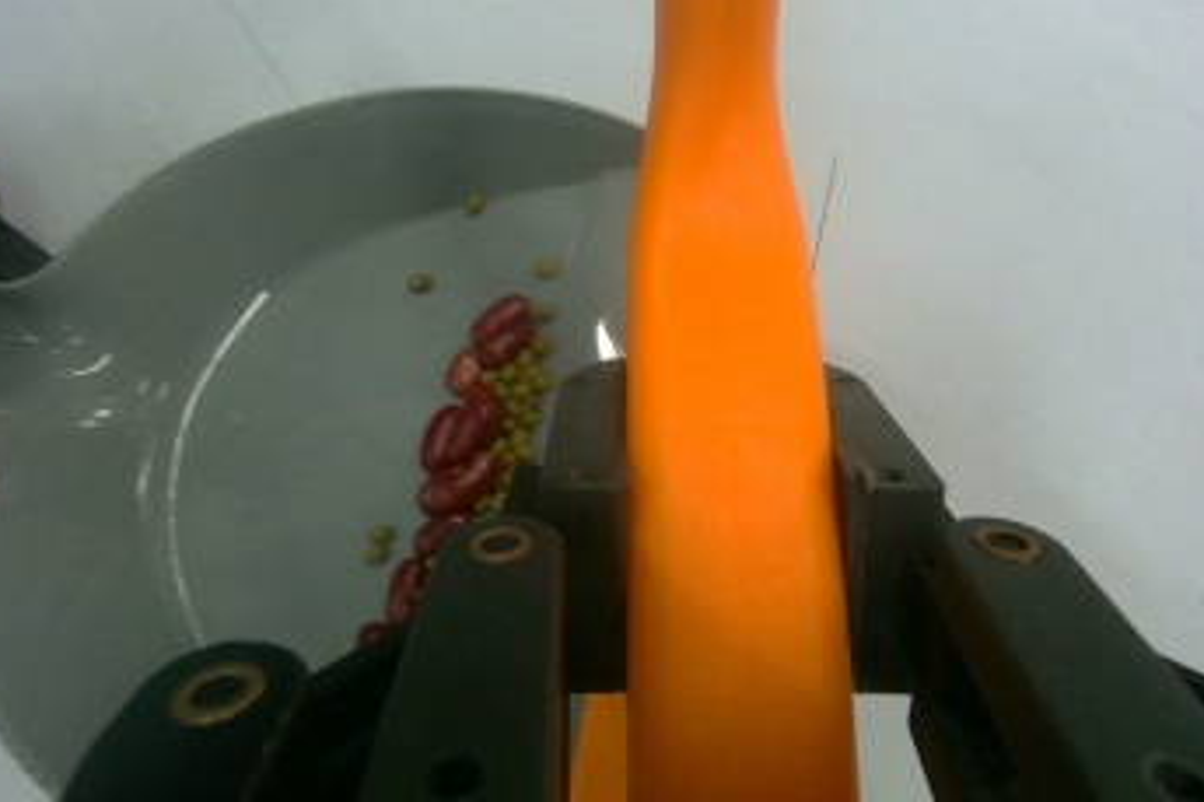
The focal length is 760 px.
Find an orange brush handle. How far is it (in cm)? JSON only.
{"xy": [740, 667], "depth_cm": 7.3}
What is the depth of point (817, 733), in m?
0.07
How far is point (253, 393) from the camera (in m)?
0.19
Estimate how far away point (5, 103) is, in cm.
24.6
